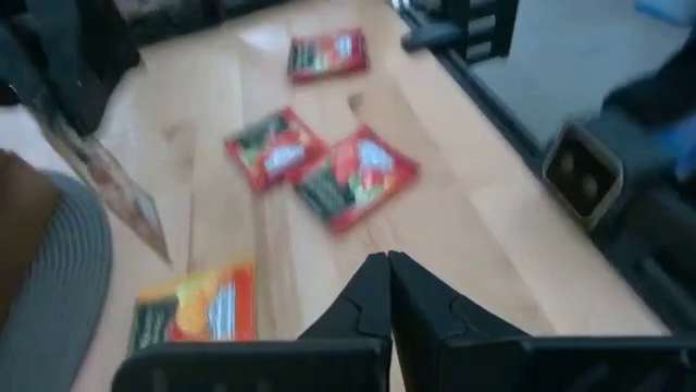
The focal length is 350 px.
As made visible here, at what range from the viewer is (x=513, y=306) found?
17.2 cm

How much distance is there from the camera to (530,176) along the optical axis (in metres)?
0.219

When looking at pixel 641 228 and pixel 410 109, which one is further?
pixel 410 109

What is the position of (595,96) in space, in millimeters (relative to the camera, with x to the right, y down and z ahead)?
(921, -388, 1315)

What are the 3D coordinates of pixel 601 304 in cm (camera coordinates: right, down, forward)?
(11.9, 5.0, 16.5)

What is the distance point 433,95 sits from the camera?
0.289 meters

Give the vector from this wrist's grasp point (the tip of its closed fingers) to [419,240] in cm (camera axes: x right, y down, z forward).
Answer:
(3.0, 0.5, 9.6)

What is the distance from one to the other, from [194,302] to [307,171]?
0.112 m

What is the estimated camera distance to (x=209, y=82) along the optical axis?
37.3 centimetres

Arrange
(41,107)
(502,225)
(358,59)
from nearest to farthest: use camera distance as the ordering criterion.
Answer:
1. (41,107)
2. (502,225)
3. (358,59)

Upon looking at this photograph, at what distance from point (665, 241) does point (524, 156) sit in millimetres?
91

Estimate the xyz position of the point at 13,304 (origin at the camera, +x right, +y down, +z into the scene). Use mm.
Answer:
(-223, 69, 231)

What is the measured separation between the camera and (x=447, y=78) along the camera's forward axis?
0.300 meters

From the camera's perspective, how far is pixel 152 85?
39.4 centimetres

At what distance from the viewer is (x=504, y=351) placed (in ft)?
0.131

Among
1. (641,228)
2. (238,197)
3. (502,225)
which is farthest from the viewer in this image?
(238,197)

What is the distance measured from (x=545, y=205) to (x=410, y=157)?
0.091 metres

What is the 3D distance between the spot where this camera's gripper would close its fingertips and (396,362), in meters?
0.082

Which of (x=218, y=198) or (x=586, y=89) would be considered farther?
(x=586, y=89)

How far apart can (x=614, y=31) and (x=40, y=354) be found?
208.7 centimetres

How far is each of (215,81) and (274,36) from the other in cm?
9.5

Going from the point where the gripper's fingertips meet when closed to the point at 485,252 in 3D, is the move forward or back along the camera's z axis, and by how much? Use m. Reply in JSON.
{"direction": "forward", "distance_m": 0.084}

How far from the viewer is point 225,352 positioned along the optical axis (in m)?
0.035

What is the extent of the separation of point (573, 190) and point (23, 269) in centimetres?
35.5

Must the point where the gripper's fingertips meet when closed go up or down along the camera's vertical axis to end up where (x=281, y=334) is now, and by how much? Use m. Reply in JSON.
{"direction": "down", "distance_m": 0.053}

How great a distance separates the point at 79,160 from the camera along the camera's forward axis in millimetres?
138

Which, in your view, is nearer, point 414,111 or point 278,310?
point 278,310
